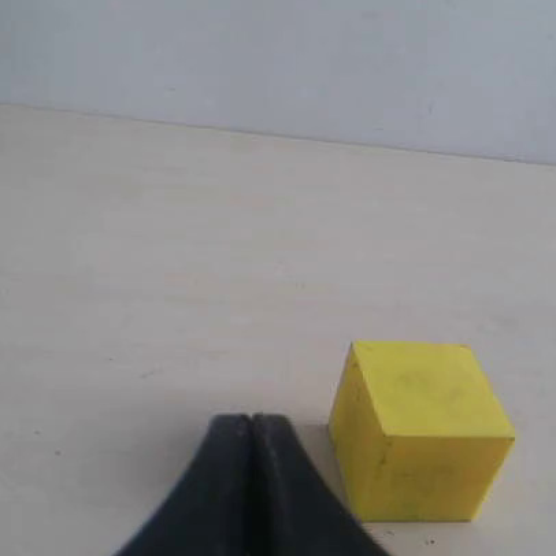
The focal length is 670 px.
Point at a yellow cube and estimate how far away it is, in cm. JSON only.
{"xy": [421, 432], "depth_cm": 27.9}
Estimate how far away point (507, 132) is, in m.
0.653
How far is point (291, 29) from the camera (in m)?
0.585
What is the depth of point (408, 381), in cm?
30.2
